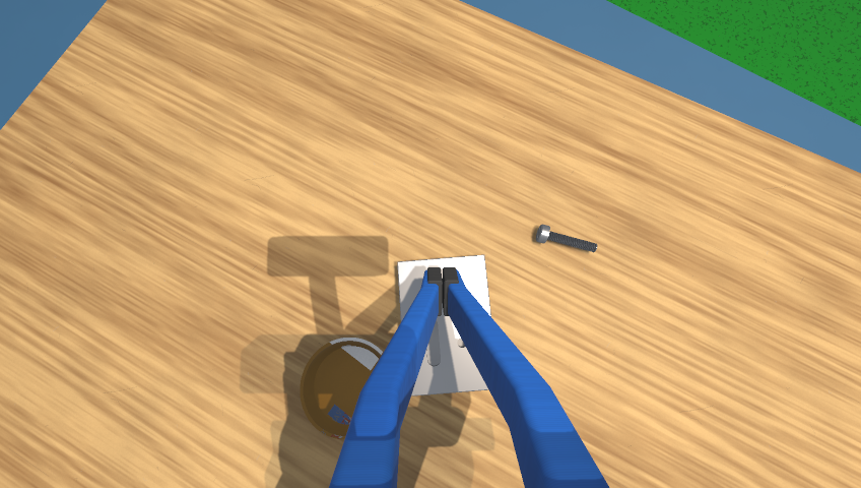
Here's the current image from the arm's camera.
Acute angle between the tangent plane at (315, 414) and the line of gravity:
31°
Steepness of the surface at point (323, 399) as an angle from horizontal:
0°
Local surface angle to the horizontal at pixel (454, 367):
0°
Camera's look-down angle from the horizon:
79°
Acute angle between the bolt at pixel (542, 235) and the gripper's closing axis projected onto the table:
17°
